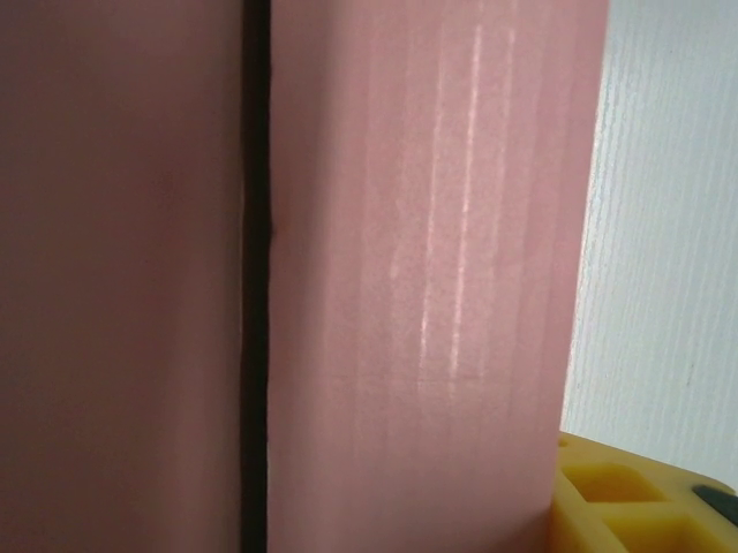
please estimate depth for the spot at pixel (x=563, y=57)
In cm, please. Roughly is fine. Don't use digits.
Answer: Six centimetres.
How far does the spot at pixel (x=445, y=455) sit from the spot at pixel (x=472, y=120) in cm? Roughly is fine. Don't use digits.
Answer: Five centimetres.
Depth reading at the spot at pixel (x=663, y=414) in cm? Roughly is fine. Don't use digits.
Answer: Seventeen centimetres.
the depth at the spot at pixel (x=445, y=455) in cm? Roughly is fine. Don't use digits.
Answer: Six centimetres.
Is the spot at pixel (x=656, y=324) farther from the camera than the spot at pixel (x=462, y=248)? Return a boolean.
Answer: True
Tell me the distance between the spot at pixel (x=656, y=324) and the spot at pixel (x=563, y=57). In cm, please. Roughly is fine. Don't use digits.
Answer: Fourteen centimetres.
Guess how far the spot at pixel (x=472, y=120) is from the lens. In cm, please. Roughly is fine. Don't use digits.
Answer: Six centimetres.
